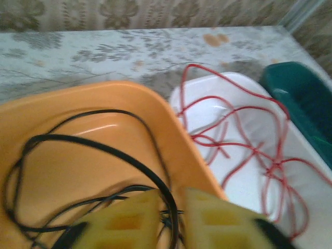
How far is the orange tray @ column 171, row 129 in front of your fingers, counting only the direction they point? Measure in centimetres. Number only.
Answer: 10.6
